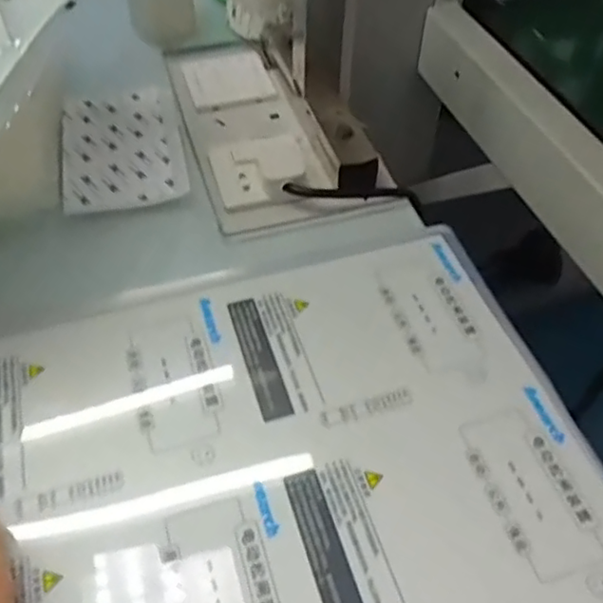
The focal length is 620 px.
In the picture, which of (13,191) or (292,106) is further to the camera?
(292,106)

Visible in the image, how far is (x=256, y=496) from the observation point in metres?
0.353

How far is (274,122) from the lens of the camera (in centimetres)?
63.8

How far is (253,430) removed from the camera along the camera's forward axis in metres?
0.383

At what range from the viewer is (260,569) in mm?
330

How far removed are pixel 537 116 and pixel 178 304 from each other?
0.380 metres

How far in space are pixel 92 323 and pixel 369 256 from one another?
207mm

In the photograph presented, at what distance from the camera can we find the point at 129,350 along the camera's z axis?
1.364 feet

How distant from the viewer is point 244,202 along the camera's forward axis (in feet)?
1.805

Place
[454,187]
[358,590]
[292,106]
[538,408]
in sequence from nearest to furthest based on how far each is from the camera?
[358,590], [538,408], [292,106], [454,187]

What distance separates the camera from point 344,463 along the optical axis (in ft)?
1.207

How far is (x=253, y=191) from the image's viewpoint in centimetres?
55.7

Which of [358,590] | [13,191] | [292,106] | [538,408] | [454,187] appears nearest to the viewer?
[358,590]

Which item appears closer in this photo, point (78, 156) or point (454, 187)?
point (78, 156)

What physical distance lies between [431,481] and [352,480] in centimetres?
4.6

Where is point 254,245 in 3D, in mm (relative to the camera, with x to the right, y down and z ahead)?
(-39, -46, 515)

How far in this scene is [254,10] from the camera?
69.4 centimetres

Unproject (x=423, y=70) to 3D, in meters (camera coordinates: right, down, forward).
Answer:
(0.151, -0.286, 0.773)

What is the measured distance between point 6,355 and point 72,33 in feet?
1.190

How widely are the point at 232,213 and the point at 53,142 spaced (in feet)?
0.580

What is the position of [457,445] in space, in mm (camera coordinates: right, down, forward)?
(93, 87, 375)

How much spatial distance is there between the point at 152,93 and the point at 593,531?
0.546m
